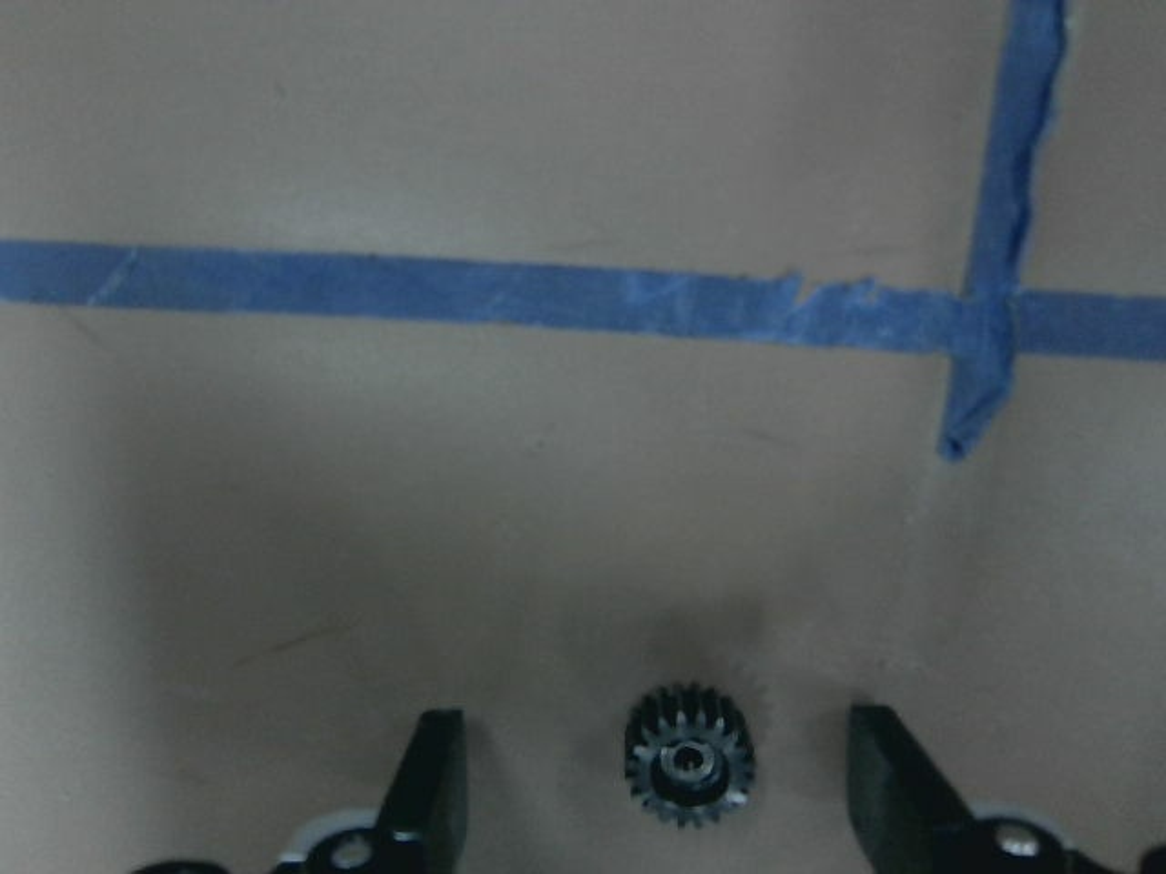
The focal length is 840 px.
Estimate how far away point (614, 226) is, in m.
0.132
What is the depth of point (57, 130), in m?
0.132
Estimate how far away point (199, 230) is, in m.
0.135
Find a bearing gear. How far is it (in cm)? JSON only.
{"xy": [685, 741], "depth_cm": 14.2}
